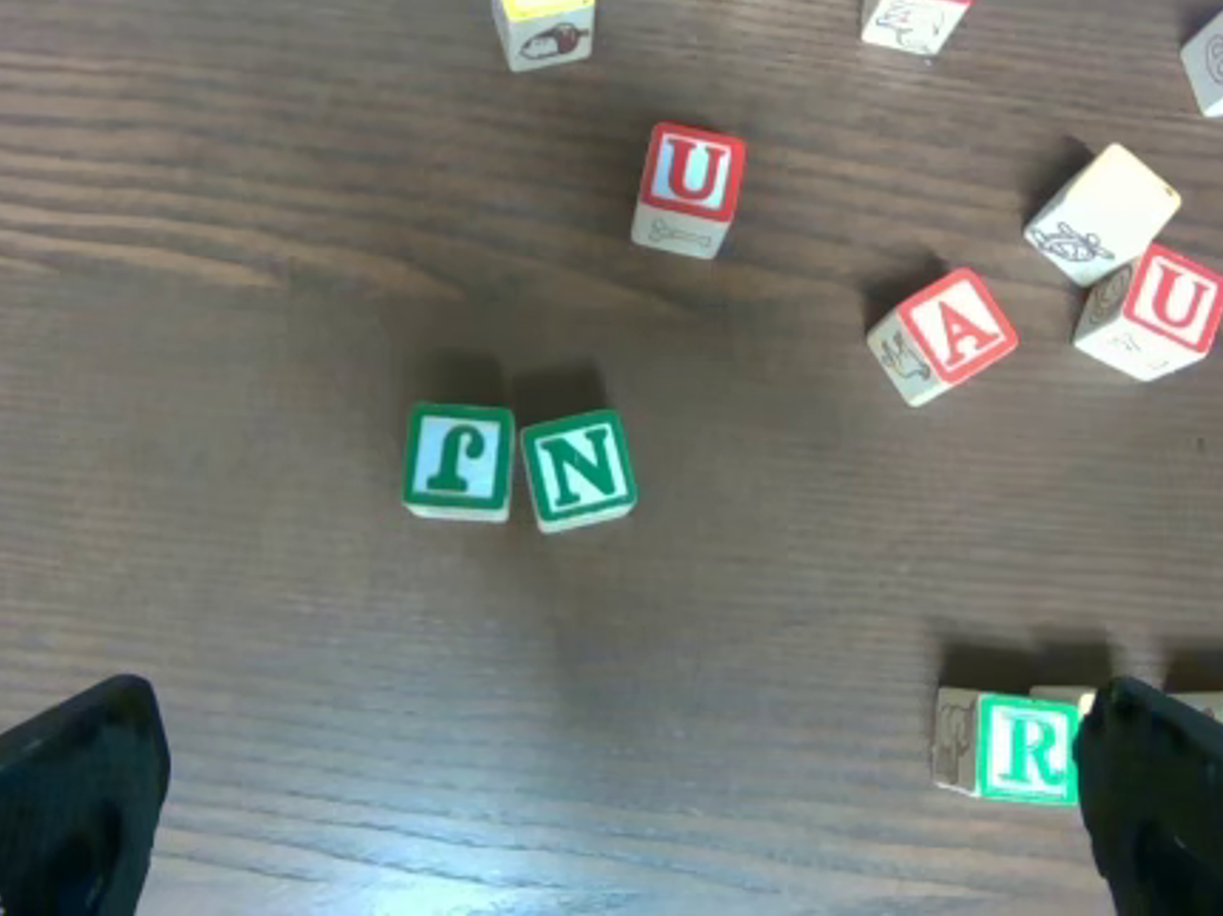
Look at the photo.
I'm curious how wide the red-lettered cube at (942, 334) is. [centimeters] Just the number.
3.8
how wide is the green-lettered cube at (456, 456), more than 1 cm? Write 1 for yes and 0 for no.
1
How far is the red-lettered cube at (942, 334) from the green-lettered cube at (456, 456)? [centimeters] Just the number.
15.3
